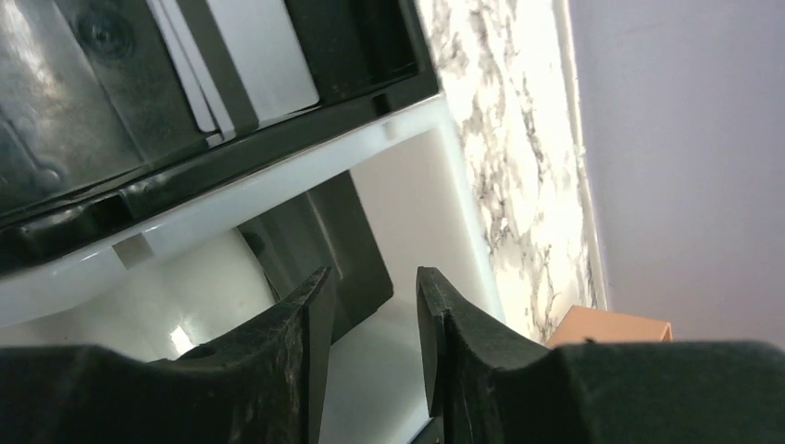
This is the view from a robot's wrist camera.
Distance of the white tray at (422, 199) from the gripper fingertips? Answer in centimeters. about 5.0 cm
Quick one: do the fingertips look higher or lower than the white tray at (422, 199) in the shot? lower
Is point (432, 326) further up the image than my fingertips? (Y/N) N
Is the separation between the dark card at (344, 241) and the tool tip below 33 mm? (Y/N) N
